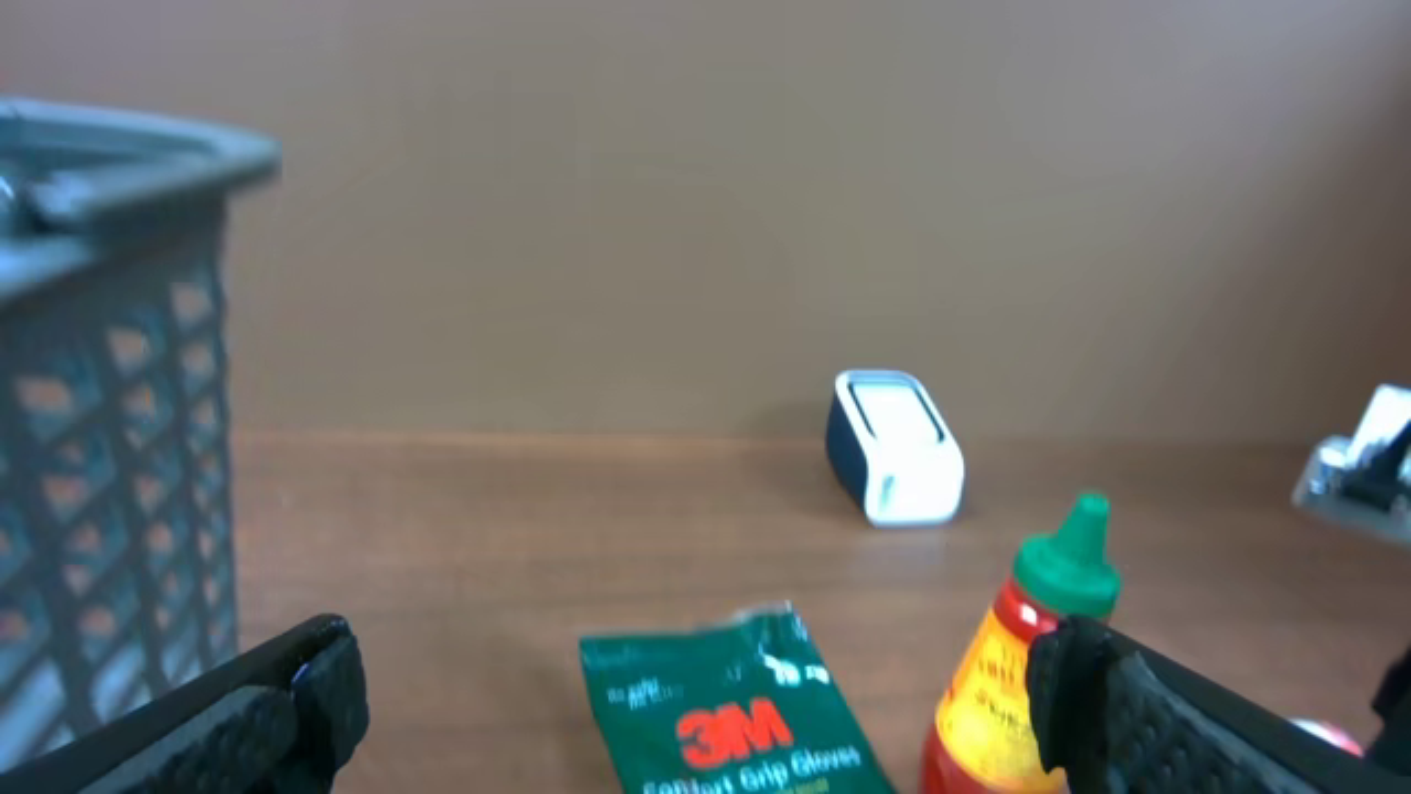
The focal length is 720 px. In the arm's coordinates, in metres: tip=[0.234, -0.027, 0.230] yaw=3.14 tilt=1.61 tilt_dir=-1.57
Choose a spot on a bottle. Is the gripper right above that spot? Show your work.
Bottle: at (982, 748)
Where the gripper would land: below the picture
Gap right in the picture ≈ 0.149 m
Gap up in the picture ≈ 0.154 m
Picture right, in the arm's axes = (cos(yaw), sin(yaw)) = (cos(3.14), sin(3.14)) = (-1.000, 0.002)
Picture up, in the arm's axes = (-sin(yaw), cos(yaw)) = (-0.002, -1.000)
Move = gap right * picture right + gap up * picture up = 0.149 * (-1.000, 0.002) + 0.154 * (-0.002, -1.000) = (-0.149, -0.154) m
Target = tip + move = (0.234, -0.027) + (-0.149, -0.154) = (0.085, -0.181) m
Length of the move = sqrt((-0.149)^2 + (-0.154)^2) = 0.214 m
Lined up (within 0.02 m)? 0.214 >= 0.02, so no
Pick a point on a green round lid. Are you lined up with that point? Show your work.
Green round lid: at (1065, 574)
Where the gripper would land: below the picture
Gap right in the picture ≈ 0.160 m
Gap up in the picture ≈ 0.162 m
Picture right, in the arm's axes = (cos(yaw), sin(yaw)) = (cos(3.14), sin(3.14)) = (-1.000, 0.002)
Picture up, in the arm's axes = (-sin(yaw), cos(yaw)) = (-0.002, -1.000)
Move = gap right * picture right + gap up * picture up = 0.160 * (-1.000, 0.002) + 0.162 * (-0.002, -1.000) = (-0.160, -0.162) m
Target = tip + move = (0.234, -0.027) + (-0.160, -0.162) = (0.074, -0.189) m
Length of the move = sqrt((-0.160)^2 + (-0.162)^2) = 0.228 m
Lined up (within 0.02 m)? 0.228 >= 0.02, so no
